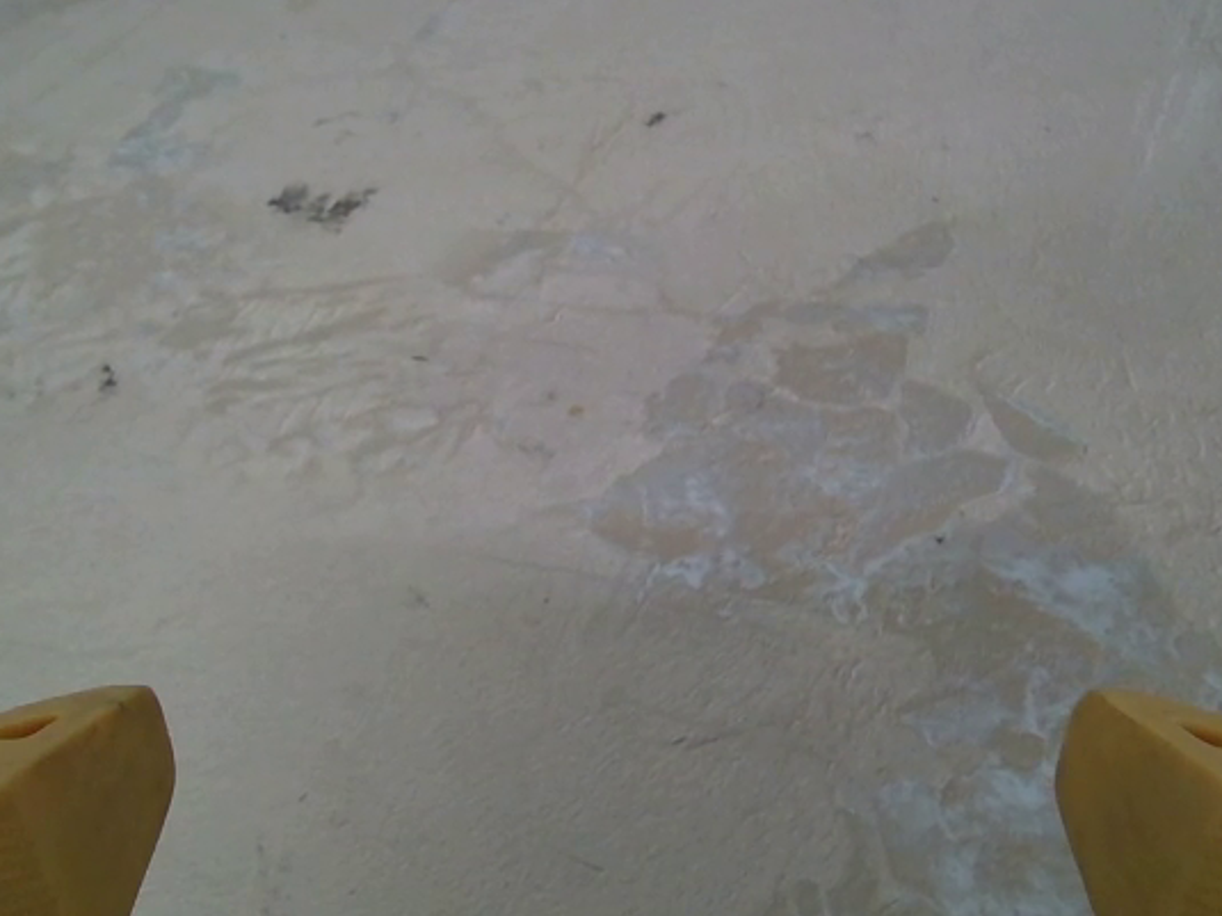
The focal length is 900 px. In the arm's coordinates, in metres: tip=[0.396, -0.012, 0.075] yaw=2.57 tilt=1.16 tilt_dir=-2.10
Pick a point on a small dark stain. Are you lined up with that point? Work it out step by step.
Small dark stain: pixel (320, 206)
Spot straight below the gripper: (655, 871)
Offset right in the image ~ -0.090 m
Offset up in the image ~ 0.174 m
Image right, in the arm's axes = (cos(yaw), sin(yaw)) = (cos(2.57), sin(2.57)) = (-0.841, 0.541)
Image up, in the arm's axes = (-sin(yaw), cos(yaw)) = (-0.541, -0.841)
Move = offset right * image right + offset up * image up = -0.090 * (-0.841, 0.541) + 0.174 * (-0.541, -0.841) = (-0.018, -0.195) m
Goal = tip + move = (0.396, -0.012) + (-0.018, -0.195) = (0.378, -0.207) m
Length of the move = sqrt((-0.018)**2 + (-0.195)**2) = 0.196 m
Lined up (within 0.02 m)? 0.196 >= 0.02, so no
